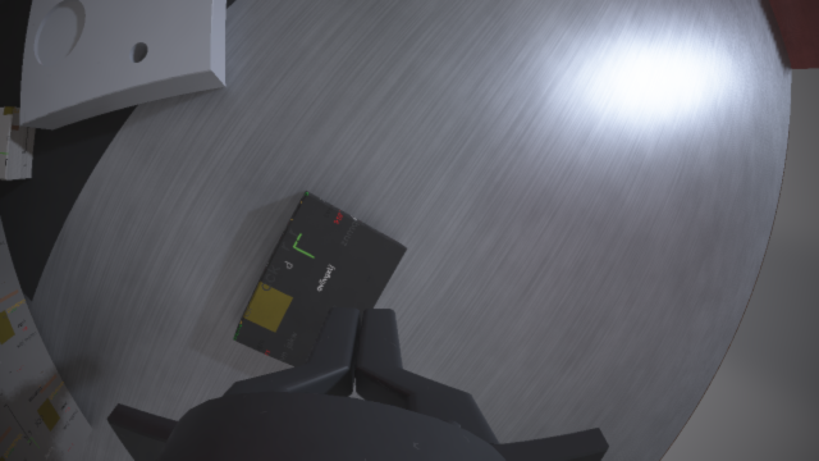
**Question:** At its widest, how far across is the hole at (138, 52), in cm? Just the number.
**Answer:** 0.9

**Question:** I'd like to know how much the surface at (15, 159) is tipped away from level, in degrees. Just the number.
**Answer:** 90

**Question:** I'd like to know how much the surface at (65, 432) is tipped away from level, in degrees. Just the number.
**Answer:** 90

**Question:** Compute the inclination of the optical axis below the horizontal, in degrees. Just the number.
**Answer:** 69

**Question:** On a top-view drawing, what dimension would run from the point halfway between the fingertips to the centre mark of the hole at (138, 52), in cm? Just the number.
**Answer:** 13.2

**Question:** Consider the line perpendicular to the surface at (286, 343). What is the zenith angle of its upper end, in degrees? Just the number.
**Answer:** 0

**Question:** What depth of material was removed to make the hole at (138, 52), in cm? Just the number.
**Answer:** 1.1

